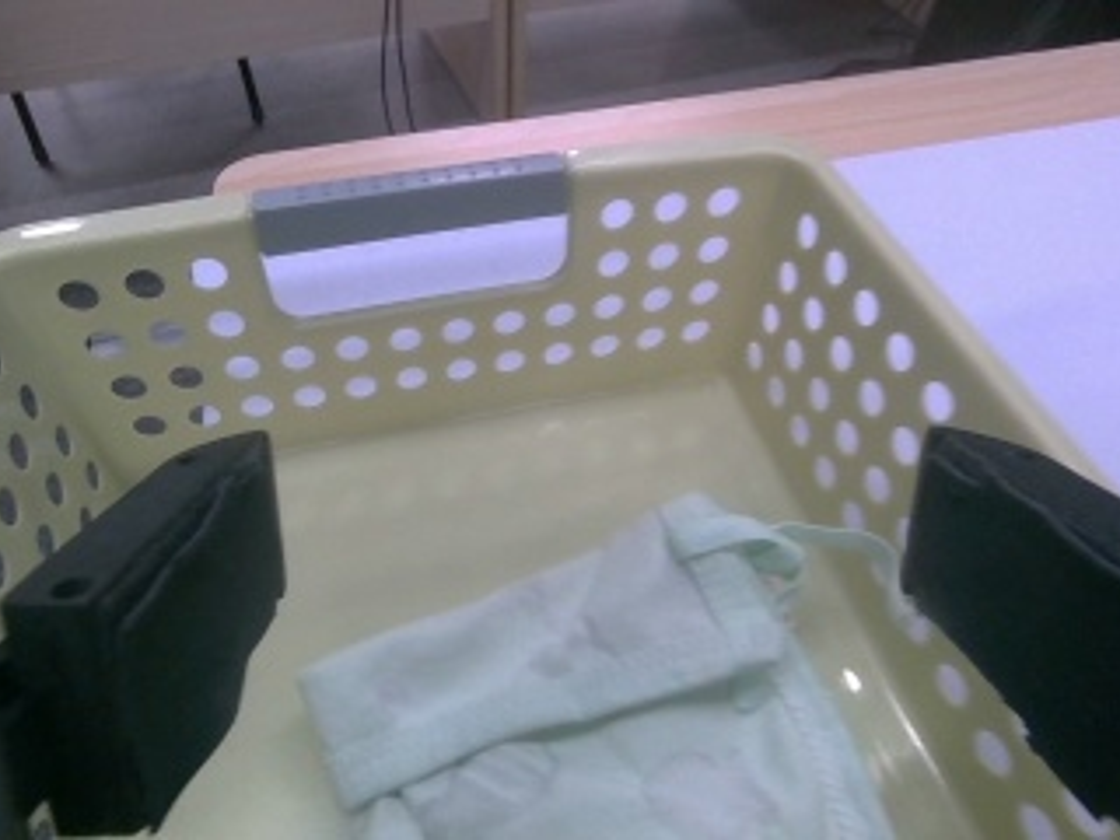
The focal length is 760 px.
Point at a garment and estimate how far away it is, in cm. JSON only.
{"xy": [596, 708], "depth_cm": 16.2}
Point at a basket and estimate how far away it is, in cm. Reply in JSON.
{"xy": [722, 351], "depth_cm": 24.9}
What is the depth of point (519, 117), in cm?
152.3
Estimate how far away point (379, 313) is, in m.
0.206
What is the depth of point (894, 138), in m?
0.394
